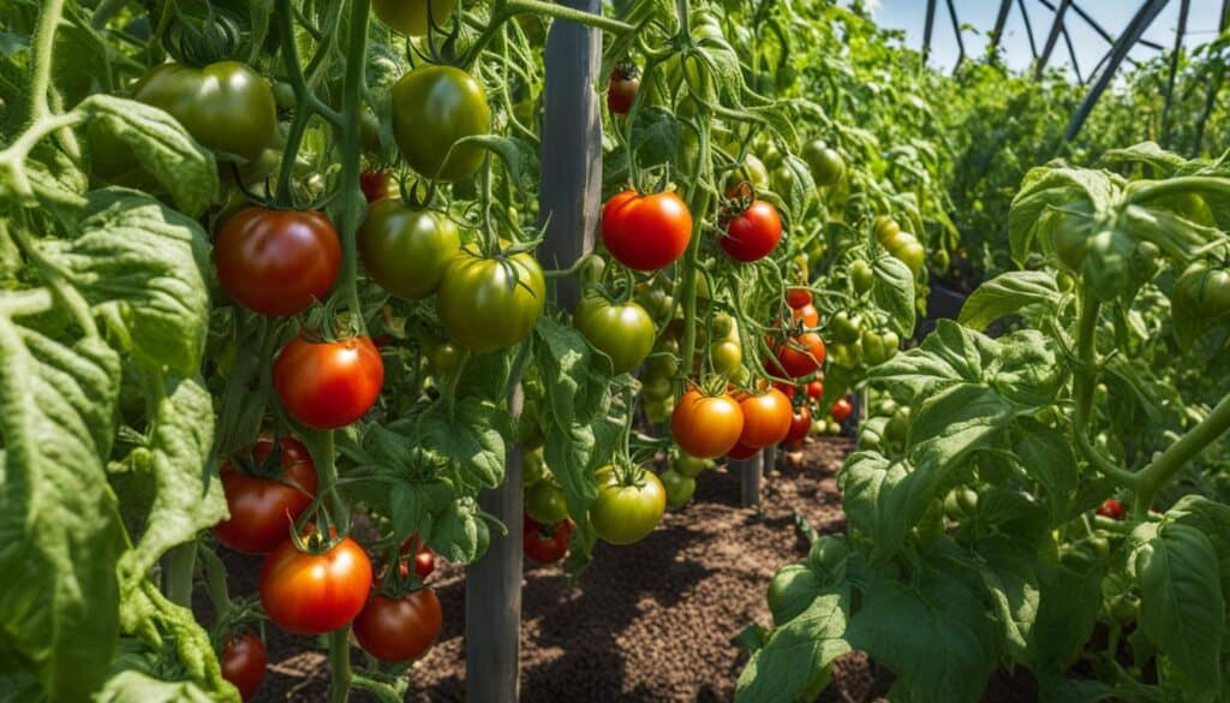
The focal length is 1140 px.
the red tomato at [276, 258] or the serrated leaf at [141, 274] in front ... the serrated leaf
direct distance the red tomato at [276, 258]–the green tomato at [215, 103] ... 8.8 centimeters
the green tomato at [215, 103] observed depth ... 60.7 centimeters
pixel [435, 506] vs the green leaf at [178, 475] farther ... pixel [435, 506]
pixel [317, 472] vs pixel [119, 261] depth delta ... 26.3 centimeters
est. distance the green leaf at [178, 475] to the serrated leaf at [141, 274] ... 9.5 centimeters
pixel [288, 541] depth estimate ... 75.8 centimeters
